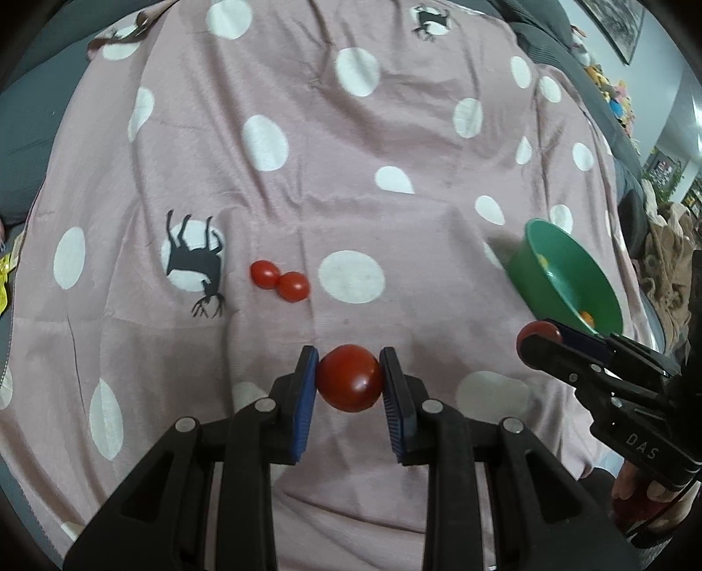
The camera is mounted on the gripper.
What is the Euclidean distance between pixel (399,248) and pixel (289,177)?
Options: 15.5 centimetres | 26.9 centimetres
15.5 centimetres
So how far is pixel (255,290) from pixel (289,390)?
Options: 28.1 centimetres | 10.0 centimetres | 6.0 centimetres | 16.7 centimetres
16.7 centimetres
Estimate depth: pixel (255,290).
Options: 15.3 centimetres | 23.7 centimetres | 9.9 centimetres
23.7 centimetres
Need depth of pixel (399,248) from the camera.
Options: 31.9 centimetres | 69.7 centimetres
31.9 centimetres
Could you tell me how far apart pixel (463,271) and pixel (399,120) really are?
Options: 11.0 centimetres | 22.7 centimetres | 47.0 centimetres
22.7 centimetres
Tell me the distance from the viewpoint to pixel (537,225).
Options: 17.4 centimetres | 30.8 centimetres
30.8 centimetres
